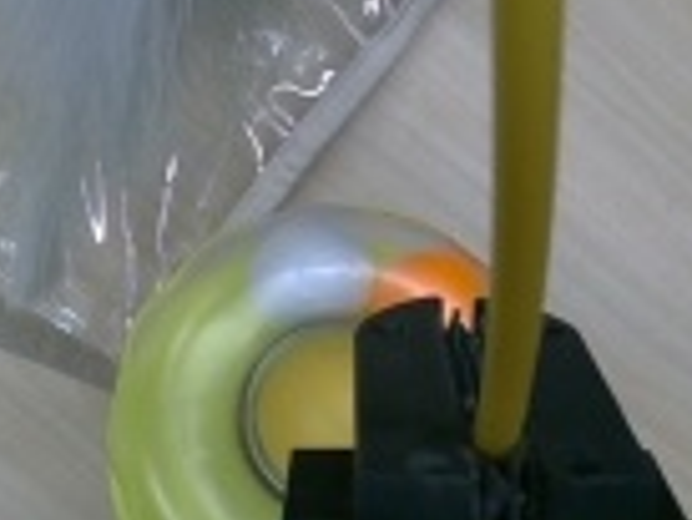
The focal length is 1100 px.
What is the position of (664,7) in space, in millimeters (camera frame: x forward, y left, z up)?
(383, -110, 87)

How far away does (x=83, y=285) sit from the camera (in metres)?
0.348

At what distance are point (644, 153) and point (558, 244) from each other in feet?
0.145

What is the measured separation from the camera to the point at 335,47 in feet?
1.191

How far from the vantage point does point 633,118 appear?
0.378m

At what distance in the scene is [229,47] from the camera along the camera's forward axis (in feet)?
1.183

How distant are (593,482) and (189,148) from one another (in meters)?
0.290

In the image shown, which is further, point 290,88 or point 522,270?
point 290,88

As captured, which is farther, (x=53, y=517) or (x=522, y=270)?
(x=53, y=517)

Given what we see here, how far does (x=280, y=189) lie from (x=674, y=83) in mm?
143

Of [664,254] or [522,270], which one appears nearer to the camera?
[522,270]

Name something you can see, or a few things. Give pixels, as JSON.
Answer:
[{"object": "thin yellow wand", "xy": [527, 42]}]

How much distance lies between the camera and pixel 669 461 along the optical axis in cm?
36.8

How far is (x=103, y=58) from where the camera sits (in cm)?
35.6

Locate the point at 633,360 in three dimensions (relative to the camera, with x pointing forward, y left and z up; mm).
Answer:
(370, -98, -34)

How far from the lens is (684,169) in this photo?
0.379m

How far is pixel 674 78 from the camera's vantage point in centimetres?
38.1

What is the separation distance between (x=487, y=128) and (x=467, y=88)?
0.59 inches
